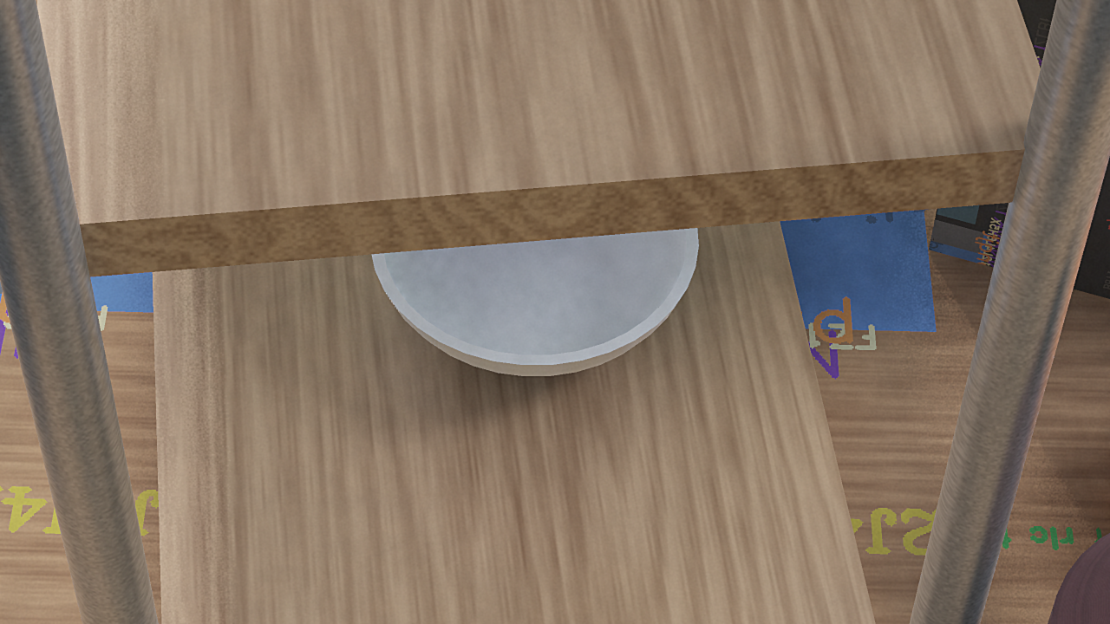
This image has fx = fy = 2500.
Q1. Tell me how far into the scene the point at (659, 591) sits, measured from the camera. Reply in plain English.
A1. From the lens, the point at (659, 591) is about 575mm away.

Q2. Please report the distance between the lens and the point at (484, 360). Reply in plain English.
A2. Relative to the camera, the point at (484, 360) sits at a depth of 588mm.

Q3. If you measured straight from the point at (201, 288) to the point at (883, 339) with a ruler, what would you get? Reply in plain English.
A3. A string stretched from the point at (201, 288) to the point at (883, 339) would measure 174mm.

Q4. Is the point at (544, 104) nearer the camera than the point at (883, 339) is?
A4. Yes.

Q5. Depth to the point at (201, 288), please. Reply in plain English.
A5. The distance between the lens and the point at (201, 288) is 630mm.

Q6. Measure how much further back the point at (618, 504) is relative to the point at (8, 137). Reply in plain English.
A6. Taking the point at (8, 137) as the reference, the point at (618, 504) is farther away by 235mm.

Q7. What is the direct line distance between the point at (659, 591) and the point at (8, 137)? Reply in plain English.
A7. The straight-line distance between the point at (659, 591) and the point at (8, 137) is 258mm.

Q8. Estimate the true distance between the point at (618, 504) and the point at (544, 104). Reply in plain English.
A8. Taking depth into account, the point at (618, 504) and the point at (544, 104) are 207mm apart.

